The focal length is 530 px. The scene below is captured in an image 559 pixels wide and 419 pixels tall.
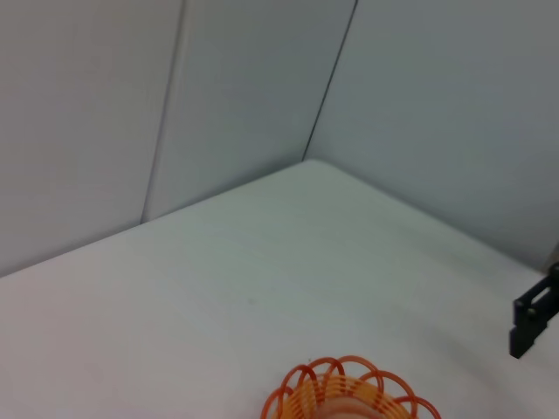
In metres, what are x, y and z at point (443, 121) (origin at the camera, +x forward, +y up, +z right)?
(0.809, 0.137, 0.256)

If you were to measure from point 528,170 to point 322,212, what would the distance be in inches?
12.03

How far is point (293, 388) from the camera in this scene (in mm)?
430

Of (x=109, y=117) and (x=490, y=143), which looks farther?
(x=490, y=143)

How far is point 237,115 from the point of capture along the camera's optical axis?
26.20 inches

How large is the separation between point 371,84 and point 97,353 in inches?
23.91

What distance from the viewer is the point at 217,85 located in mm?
598

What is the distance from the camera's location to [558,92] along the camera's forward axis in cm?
72.2

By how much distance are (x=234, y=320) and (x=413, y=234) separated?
1.206 ft

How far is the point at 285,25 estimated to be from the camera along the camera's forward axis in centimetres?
66.3

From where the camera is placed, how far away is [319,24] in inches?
29.09

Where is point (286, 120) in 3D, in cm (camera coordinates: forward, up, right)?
(79.5, 13.6, 1.9)

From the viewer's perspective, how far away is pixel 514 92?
29.46 inches

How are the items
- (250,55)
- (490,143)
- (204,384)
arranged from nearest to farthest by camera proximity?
1. (204,384)
2. (250,55)
3. (490,143)

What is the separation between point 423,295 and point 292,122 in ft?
1.10

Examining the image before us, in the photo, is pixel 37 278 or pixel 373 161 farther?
pixel 373 161

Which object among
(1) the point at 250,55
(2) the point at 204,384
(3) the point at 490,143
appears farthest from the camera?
(3) the point at 490,143

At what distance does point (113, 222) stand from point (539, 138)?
58.4 cm

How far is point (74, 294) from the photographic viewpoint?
1.517 feet

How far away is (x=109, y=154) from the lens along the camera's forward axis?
50.3cm

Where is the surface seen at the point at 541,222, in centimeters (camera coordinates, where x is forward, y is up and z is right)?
(78.6, -1.5, 39.1)

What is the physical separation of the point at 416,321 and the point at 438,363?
0.195ft
